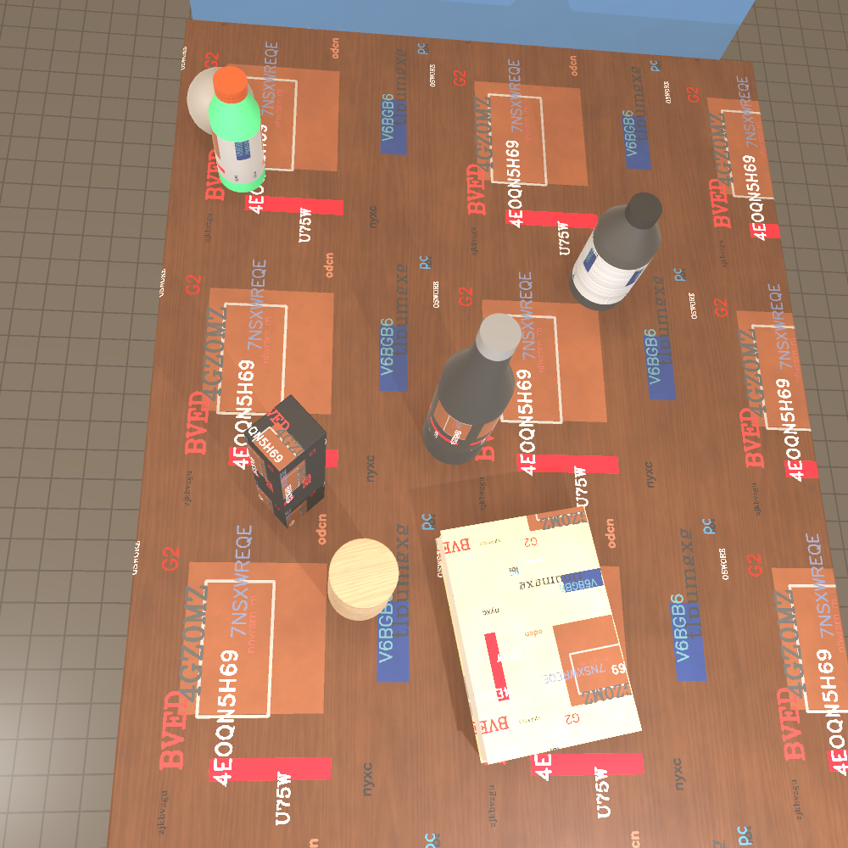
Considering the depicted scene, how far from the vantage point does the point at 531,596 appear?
0.774m

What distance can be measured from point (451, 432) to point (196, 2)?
0.657 m

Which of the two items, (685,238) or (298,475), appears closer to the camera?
(298,475)

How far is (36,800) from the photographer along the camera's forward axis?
1390mm

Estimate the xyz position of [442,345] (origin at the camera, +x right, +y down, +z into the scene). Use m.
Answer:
(0.018, -0.077, 0.880)

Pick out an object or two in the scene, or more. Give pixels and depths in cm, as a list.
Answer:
- cylinder [361, 578]: 71.2 cm

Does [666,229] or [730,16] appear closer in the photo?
[666,229]

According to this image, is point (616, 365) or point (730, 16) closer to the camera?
point (616, 365)

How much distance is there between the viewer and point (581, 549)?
2.600 feet

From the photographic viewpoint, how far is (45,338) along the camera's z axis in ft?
5.365

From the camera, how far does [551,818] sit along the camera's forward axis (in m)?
0.750

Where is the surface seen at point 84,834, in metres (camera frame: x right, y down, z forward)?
(-0.525, 0.634, 1.382)

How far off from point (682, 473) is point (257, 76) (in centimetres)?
60.7

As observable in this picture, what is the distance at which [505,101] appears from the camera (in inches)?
38.79

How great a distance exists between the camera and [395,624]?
0.787 meters

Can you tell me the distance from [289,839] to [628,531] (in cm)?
39.9

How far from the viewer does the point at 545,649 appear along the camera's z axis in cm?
76.1

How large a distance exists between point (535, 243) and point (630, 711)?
0.468 meters
